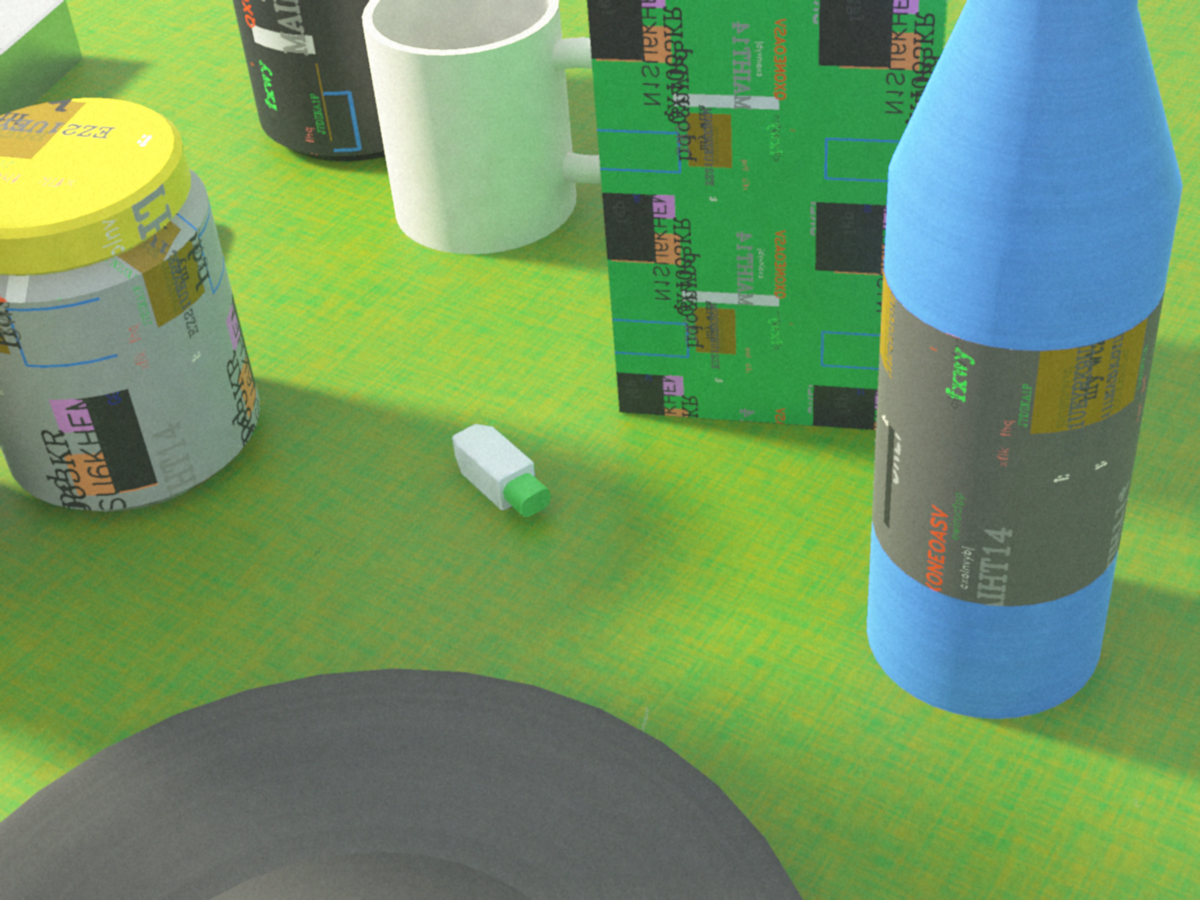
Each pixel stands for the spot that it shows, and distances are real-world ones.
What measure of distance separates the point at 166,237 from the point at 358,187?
18.0 cm

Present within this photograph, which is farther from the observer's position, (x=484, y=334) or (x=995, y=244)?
(x=484, y=334)

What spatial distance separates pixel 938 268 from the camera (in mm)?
350

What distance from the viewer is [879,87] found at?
1.437 ft

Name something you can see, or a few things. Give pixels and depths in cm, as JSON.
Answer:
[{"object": "mug", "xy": [477, 119], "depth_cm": 56.5}]

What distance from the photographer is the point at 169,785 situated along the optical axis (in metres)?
0.409

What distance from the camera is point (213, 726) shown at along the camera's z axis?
1.374 ft

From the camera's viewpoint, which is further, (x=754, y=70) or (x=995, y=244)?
(x=754, y=70)

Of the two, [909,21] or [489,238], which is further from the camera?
[489,238]

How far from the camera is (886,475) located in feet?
1.316

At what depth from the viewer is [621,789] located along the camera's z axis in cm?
39.9

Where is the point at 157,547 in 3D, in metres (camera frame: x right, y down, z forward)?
(-0.128, 0.028, 0.495)

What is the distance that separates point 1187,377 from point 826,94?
6.31 inches

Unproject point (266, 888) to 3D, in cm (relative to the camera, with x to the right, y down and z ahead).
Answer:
(-7.7, 10.2, 39.7)

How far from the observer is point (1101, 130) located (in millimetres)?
328

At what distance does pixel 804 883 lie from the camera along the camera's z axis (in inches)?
15.46

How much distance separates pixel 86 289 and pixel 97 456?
0.184 feet

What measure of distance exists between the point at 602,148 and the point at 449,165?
0.124 meters
